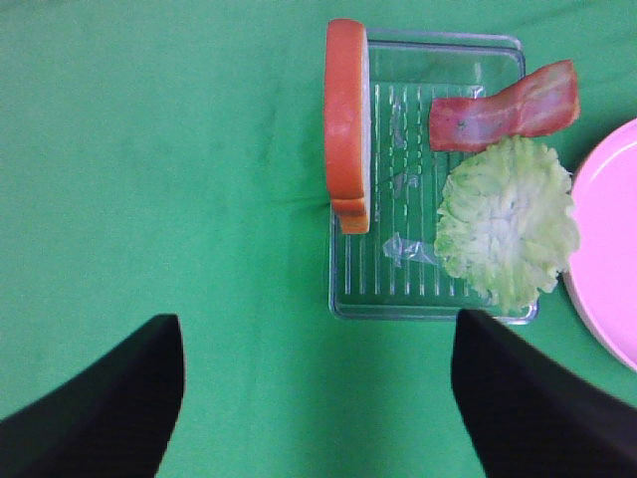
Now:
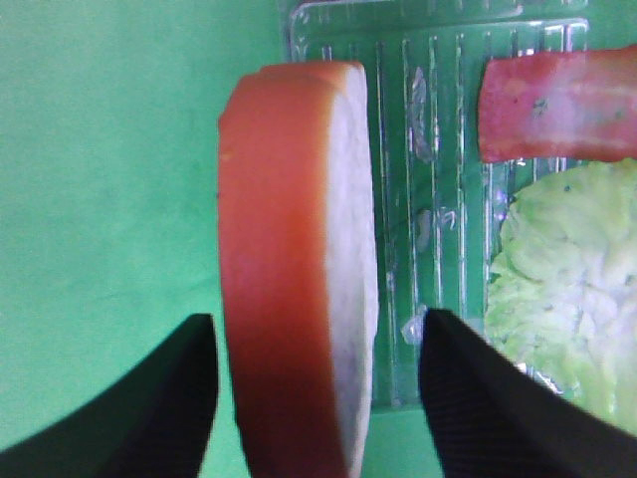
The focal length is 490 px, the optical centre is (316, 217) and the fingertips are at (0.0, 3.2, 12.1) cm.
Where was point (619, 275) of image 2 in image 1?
[507, 204]
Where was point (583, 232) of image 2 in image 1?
[488, 187]
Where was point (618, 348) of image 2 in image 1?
[512, 247]
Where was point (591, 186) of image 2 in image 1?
[489, 159]
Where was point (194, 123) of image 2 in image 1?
[274, 114]
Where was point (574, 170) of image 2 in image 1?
[480, 154]
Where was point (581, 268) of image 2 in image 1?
[489, 209]
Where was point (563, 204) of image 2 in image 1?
[476, 173]
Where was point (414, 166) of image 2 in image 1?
[394, 150]
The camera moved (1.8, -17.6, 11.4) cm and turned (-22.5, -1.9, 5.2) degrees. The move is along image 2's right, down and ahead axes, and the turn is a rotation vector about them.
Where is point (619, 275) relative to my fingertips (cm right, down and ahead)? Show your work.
In image 1: (507, 204)
Lens distortion: small
Without the rotation = (507, 204) rotated by (22.5, 1.9, -5.2) degrees = (535, -24)
Disparity in y = -24 - 275 = -299 px
Pixels from centre = -24 - 217 = -241 px
Depth = (focal length * move down - pixels from centre * move ahead) / disparity = (490 * (-17.6) - (-241) * 11.4) / (-299) = (-8624 - (-2747.4)) / (-299) = -5876.6 / (-299) = 19.7 cm
Right of the camera = (x - centre x) * depth / focal length = (619 - 316) * 19.7 / 490 = 12.2 cm
Down from the camera = (y - centre y) * depth / focal length = (275 - 217) * 19.7 / 490 = 2.3 cm
Offset = (right, down, depth) - fingertips = (12.2, 2.3, 19.7) - (0.0, 3.2, 12.1) = (12.2, -0.9, 7.6) cm
Would closing now pinch that exact spot? no
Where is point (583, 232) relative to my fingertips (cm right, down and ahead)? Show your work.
In image 1: (488, 187)
Lens distortion: small
Without the rotation = (488, 187) rotated by (22.5, 1.9, -5.2) degrees = (515, -43)
Disparity in y = -43 - 232 = -275 px
Pixels from centre = -43 - 217 = -260 px
Depth = (focal length * move down - pixels from centre * move ahead) / disparity = (490 * (-17.6) - (-260) * 11.4) / (-275) = (-8624 - (-2964)) / (-275) = -5660 / (-275) = 20.6 cm
Right of the camera = (x - centre x) * depth / focal length = (583 - 316) * 20.6 / 490 = 11.2 cm
Down from the camera = (y - centre y) * depth / focal length = (232 - 217) * 20.6 / 490 = 0.6 cm
Offset = (right, down, depth) - fingertips = (11.2, 0.6, 20.6) - (0.0, 3.2, 12.1) = (11.2, -2.6, 8.5) cm
Would closing now pinch that exact spot? no
